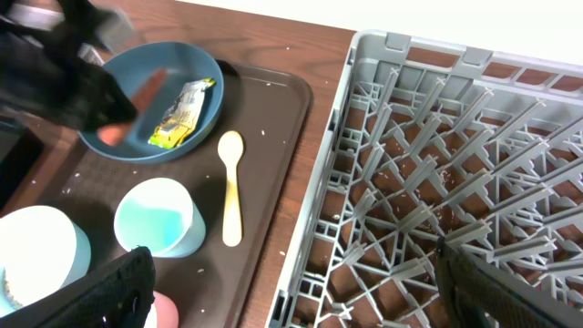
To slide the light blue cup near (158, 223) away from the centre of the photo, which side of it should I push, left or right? right
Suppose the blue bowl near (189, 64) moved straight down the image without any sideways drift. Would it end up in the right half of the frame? no
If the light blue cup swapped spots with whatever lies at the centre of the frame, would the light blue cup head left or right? right
